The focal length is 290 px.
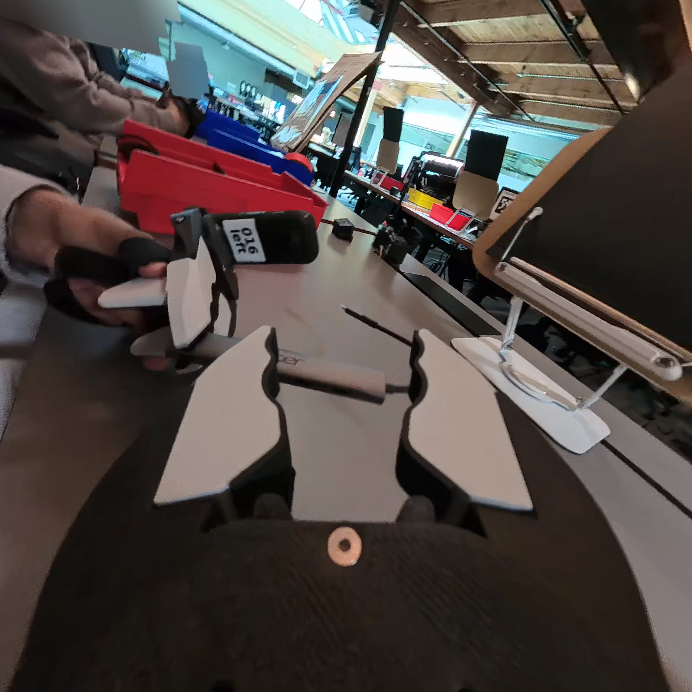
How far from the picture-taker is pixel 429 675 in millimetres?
38

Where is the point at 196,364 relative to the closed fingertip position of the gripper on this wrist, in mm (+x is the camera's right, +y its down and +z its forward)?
(-81, 17, 13)

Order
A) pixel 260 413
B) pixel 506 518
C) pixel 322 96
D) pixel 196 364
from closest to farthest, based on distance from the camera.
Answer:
1. pixel 506 518
2. pixel 260 413
3. pixel 196 364
4. pixel 322 96

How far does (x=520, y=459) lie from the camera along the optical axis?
0.231ft

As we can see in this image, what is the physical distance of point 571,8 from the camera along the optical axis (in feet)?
12.01

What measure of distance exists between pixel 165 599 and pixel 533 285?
16.49 inches

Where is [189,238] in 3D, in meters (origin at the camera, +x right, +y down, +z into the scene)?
(-0.097, -0.067, 0.180)

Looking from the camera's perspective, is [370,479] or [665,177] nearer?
[370,479]

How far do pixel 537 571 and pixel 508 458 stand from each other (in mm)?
24

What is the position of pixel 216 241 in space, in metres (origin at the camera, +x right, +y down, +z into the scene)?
(-0.102, -0.082, 0.228)

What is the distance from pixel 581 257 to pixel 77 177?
1.16 m

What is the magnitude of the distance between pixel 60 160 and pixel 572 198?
1155 mm

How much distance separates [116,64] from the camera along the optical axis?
5.312 feet

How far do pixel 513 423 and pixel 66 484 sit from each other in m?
0.22

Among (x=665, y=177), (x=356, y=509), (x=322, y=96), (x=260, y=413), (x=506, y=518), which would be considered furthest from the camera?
(x=322, y=96)

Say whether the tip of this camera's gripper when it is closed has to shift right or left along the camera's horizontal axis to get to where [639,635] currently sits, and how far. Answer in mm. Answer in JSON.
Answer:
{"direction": "right", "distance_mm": 45}

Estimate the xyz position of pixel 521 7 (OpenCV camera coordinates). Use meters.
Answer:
(2.491, -4.806, 4.125)

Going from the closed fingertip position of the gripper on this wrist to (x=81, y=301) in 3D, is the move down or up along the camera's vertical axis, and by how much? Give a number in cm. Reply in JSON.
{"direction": "up", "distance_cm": 2.4}

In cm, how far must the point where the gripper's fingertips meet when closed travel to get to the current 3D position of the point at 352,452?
13.3

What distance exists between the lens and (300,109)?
3.927 feet

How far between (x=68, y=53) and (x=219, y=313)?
0.95m

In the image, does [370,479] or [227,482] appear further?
[370,479]

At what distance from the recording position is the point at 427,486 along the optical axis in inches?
2.74

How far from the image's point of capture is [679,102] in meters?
0.35

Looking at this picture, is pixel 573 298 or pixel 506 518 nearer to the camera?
pixel 506 518

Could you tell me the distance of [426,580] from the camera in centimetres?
4.7

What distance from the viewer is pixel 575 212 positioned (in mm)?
366
